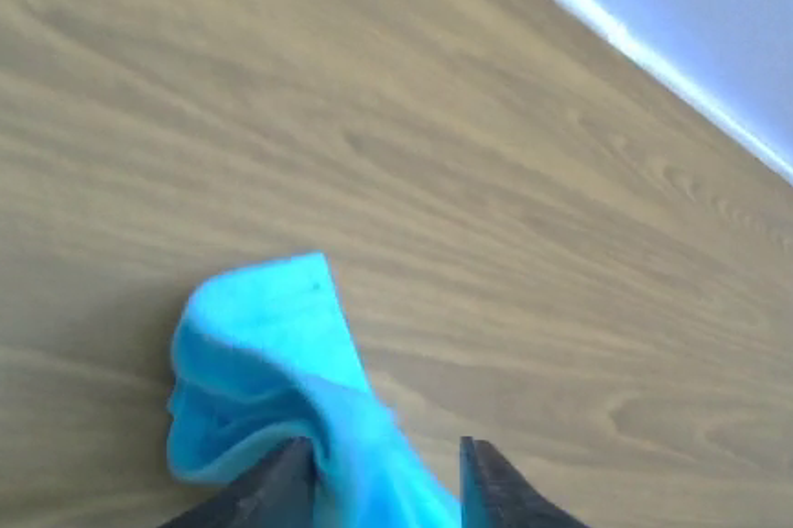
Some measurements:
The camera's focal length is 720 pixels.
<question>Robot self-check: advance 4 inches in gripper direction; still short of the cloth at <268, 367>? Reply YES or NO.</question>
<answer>NO.</answer>
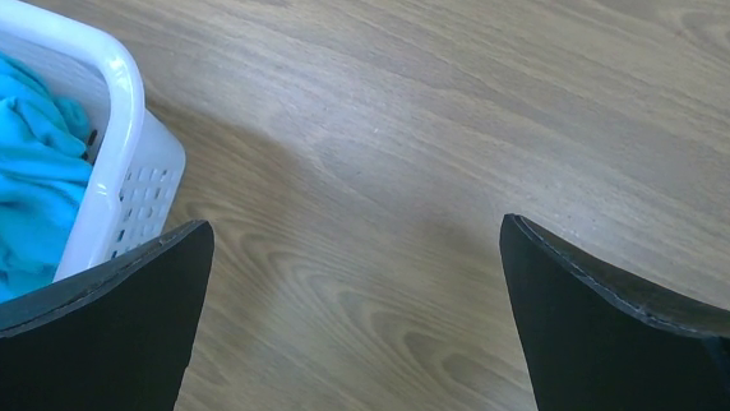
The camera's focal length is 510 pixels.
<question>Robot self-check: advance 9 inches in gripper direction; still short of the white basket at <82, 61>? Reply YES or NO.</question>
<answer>NO.</answer>
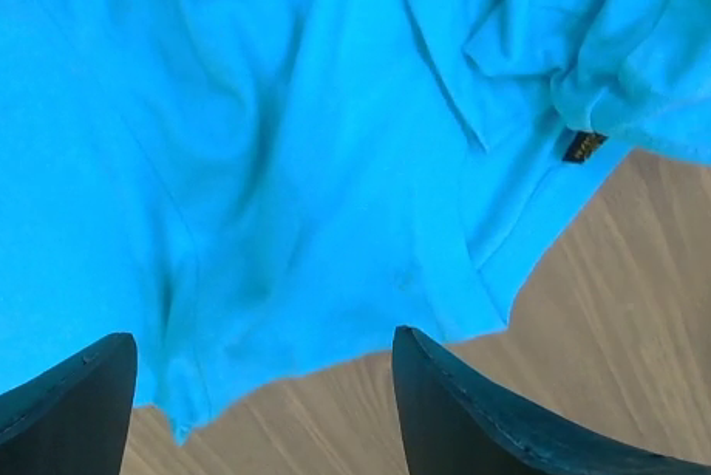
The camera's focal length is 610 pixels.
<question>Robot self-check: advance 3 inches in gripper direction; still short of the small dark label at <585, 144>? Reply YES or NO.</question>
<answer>YES.</answer>
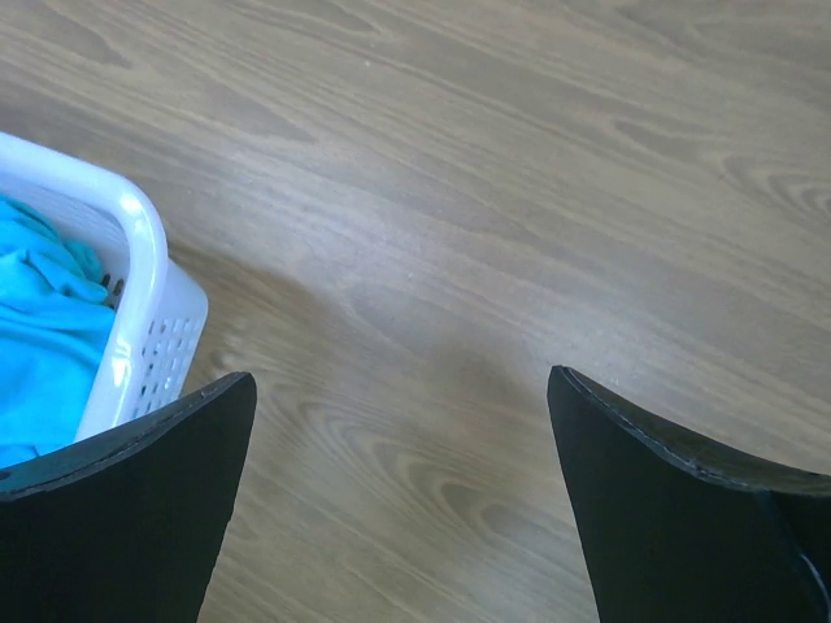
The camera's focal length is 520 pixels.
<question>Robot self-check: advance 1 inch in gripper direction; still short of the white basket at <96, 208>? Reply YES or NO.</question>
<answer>YES.</answer>
